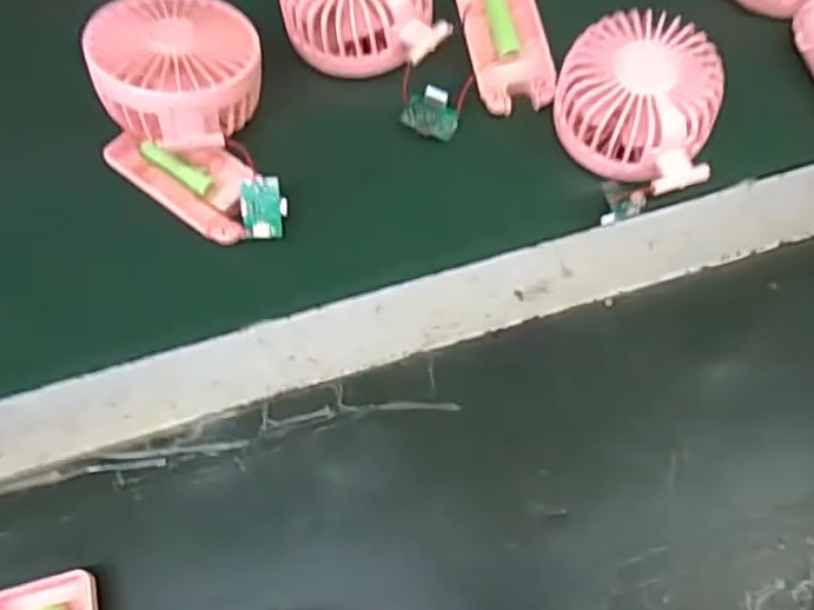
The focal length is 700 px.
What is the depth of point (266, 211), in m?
0.38
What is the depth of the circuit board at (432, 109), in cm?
40.6
